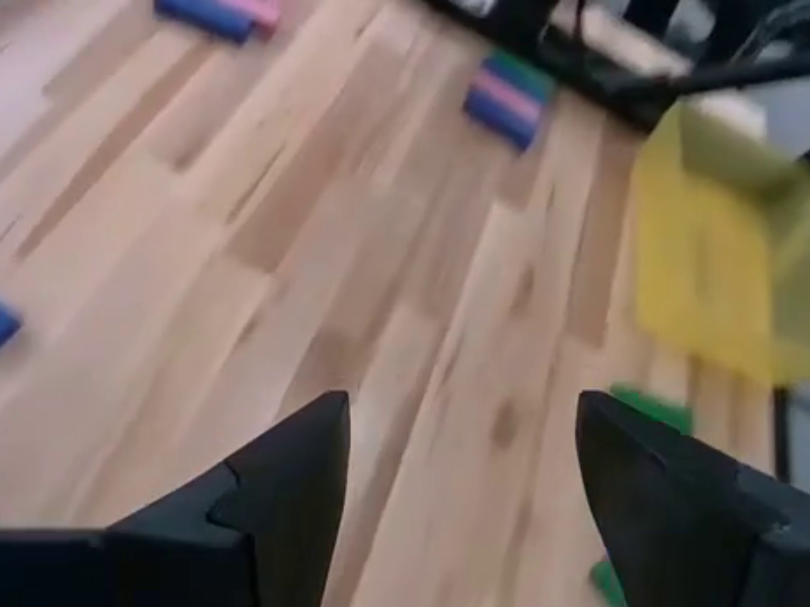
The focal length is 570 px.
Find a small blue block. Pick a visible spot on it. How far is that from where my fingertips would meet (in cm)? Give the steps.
Where the fingertips would meet: at (470, 420), depth ≈ 11.0 cm
Small blue block: at (486, 111), depth ≈ 54.0 cm
Ahead = object depth - fingertip depth = 54.0 - 11.0 = 43.0 cm
Right of the fingertips ≈ 5.6 cm
Down from the fingertips ≈ -21.8 cm
Distance = √(ahead² + right² + down²) = √(43.0² + 5.6² + (-21.8)²) = 48.5 cm
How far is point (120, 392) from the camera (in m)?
0.332
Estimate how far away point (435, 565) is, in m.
0.355
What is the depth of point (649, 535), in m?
0.081
